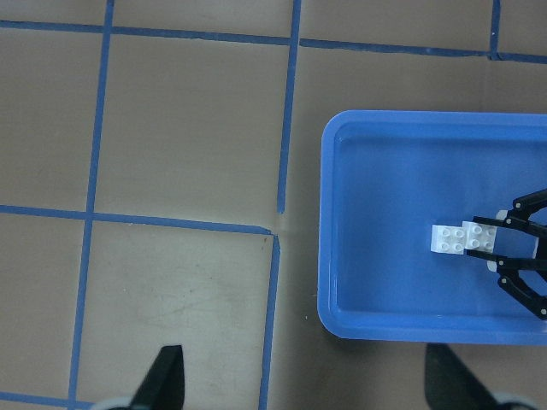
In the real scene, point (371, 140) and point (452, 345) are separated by 27.0 cm, point to point.
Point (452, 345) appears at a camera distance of 48.3 cm.
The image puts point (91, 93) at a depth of 51.0 cm.
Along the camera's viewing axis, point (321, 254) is 45.8 cm out.
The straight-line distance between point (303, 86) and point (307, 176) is 11.4 cm.
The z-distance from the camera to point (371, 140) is 49.3 cm.
